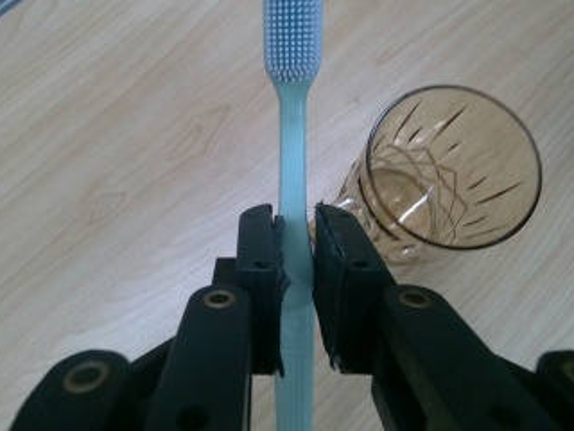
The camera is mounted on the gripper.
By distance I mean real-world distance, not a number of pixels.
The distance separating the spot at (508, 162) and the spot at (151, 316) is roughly 0.223 metres.
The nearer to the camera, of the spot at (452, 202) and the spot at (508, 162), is the spot at (508, 162).
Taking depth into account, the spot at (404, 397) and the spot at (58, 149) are 0.290 metres apart.
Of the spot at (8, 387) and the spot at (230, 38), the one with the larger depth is the spot at (230, 38).
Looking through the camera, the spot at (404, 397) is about 0.071 metres away.
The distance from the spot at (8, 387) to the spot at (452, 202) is 0.307 metres.
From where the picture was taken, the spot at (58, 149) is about 0.274 metres away.
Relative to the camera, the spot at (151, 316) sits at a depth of 0.250 metres.
